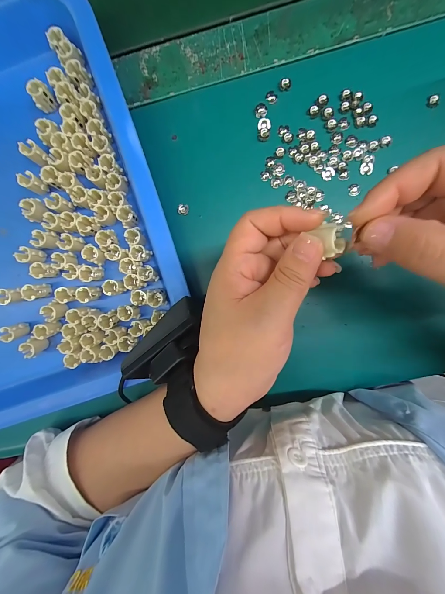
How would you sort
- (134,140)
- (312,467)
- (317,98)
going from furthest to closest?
1. (317,98)
2. (134,140)
3. (312,467)

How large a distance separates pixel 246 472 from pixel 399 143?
287 millimetres

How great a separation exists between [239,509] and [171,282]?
15.2cm

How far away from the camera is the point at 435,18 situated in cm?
22.2

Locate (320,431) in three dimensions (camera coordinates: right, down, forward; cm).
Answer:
(6.4, 8.9, 17.0)

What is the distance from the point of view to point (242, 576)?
0.11 m

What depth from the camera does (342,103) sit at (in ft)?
0.75

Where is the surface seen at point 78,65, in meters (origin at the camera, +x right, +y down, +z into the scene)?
(-0.125, -0.200, 0.223)

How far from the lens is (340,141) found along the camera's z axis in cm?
23.2

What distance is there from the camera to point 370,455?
0.475 feet

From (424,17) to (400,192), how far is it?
9.32 inches

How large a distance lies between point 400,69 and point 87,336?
36.6 centimetres

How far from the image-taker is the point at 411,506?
4.78 inches

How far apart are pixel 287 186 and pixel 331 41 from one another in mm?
130

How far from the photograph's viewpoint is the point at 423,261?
0.11 metres

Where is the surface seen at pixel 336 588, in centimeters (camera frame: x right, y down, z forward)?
(5.2, 13.2, 11.7)

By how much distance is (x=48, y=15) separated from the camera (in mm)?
215

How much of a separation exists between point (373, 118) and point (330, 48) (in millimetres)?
72

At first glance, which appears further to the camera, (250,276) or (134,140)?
(134,140)

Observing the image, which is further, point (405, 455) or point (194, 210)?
point (194, 210)

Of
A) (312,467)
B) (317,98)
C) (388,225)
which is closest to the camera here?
(388,225)

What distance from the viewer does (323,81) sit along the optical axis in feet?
0.75

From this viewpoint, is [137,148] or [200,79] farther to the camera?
[200,79]
